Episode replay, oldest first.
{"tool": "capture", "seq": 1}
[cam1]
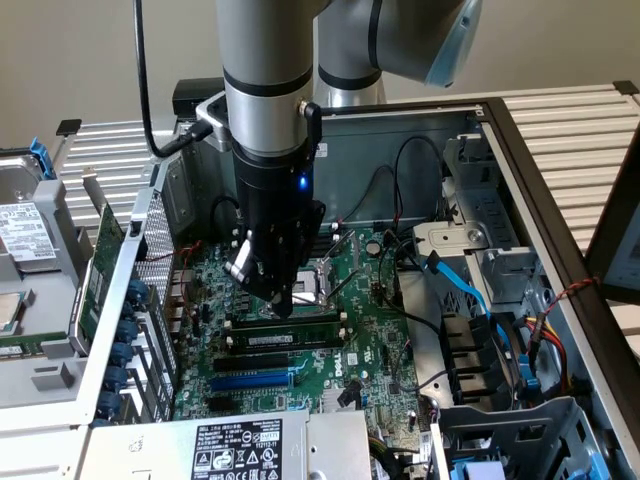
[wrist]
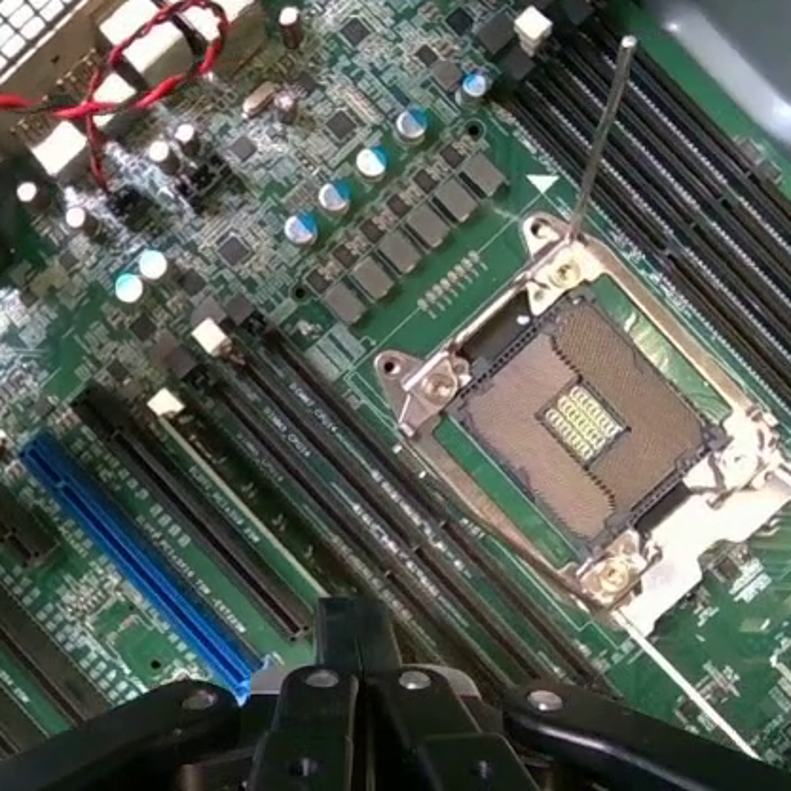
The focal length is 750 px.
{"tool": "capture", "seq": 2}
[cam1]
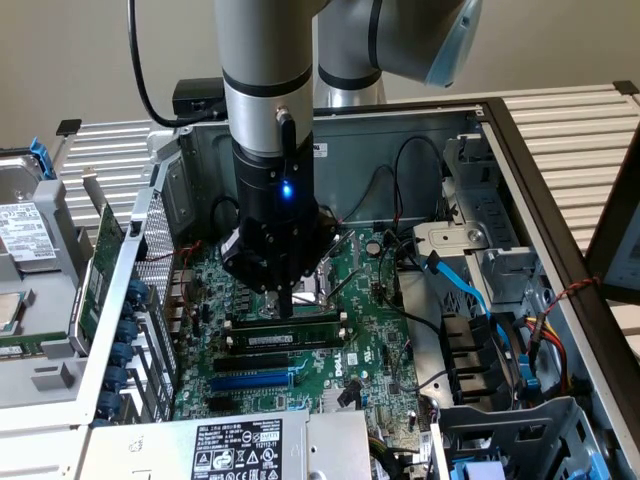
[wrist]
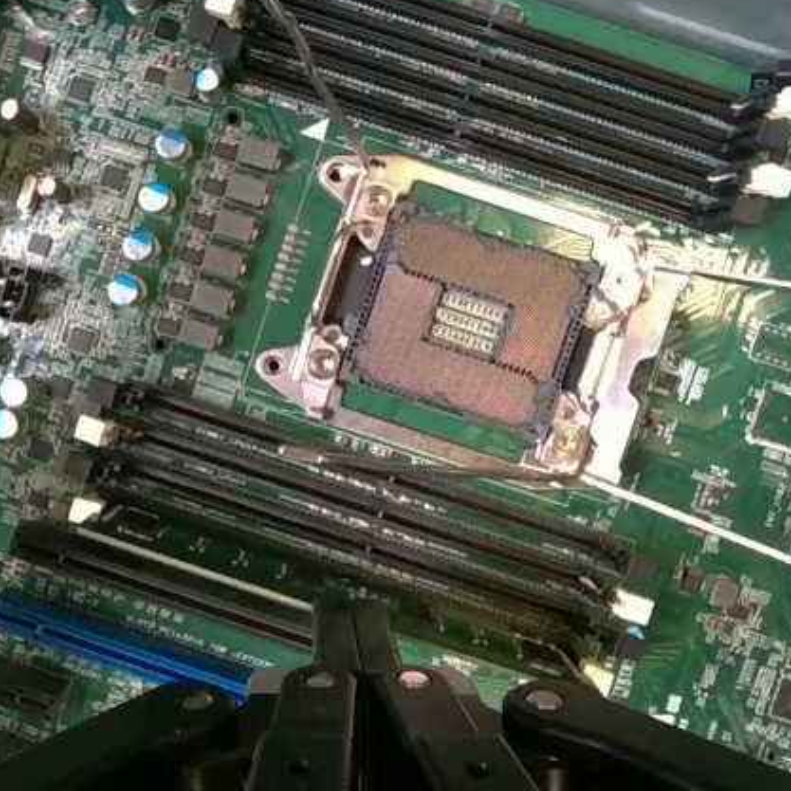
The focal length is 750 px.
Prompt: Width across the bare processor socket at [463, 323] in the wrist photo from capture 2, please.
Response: About 2.3 inches

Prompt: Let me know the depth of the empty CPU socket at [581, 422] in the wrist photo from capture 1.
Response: About 8.2 inches

